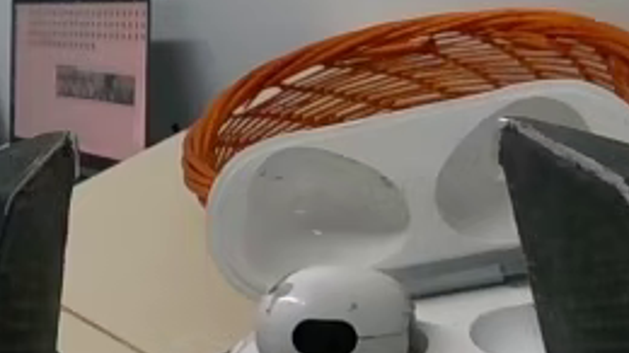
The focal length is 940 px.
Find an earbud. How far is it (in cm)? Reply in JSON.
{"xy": [335, 325], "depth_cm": 10.4}
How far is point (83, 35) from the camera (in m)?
1.130
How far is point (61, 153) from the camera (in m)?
0.094
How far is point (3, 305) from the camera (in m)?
0.070
